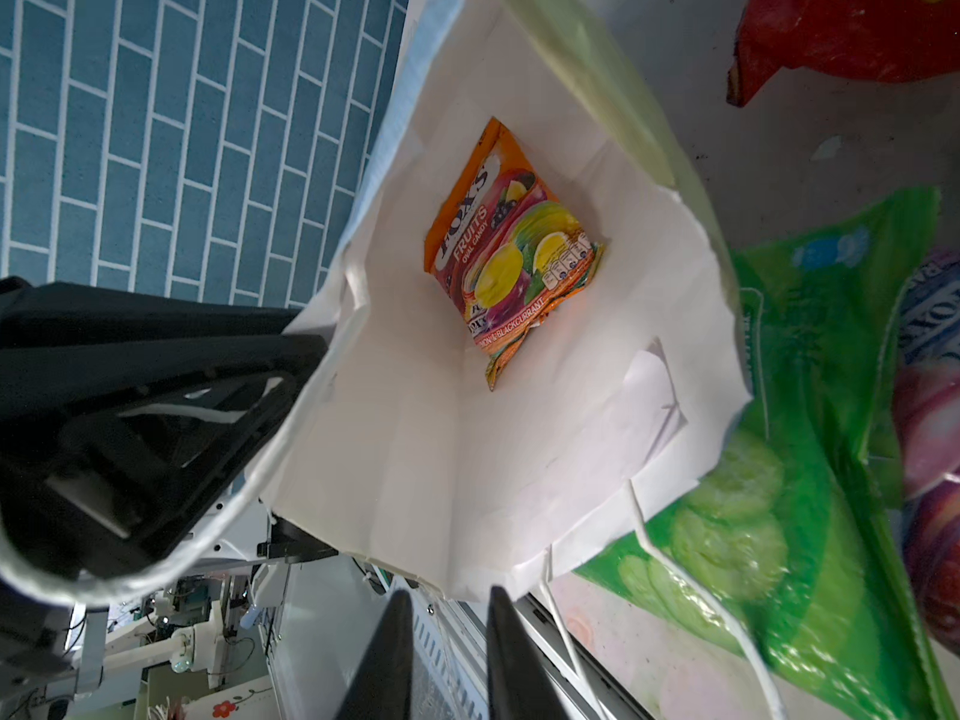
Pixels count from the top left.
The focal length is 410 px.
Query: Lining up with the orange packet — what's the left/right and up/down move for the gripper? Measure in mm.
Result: right by 44 millimeters and up by 32 millimeters
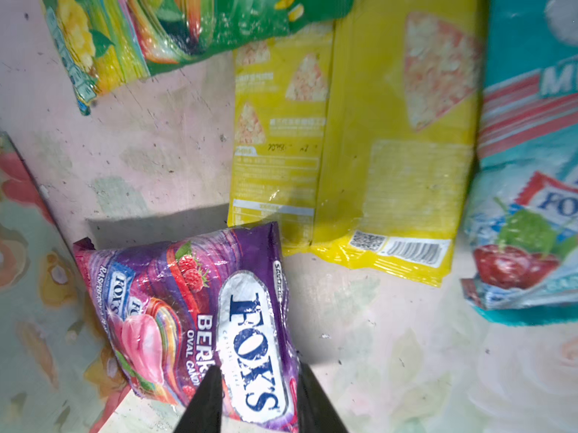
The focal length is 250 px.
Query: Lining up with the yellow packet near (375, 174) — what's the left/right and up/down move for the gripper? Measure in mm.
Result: right by 56 millimeters and up by 58 millimeters
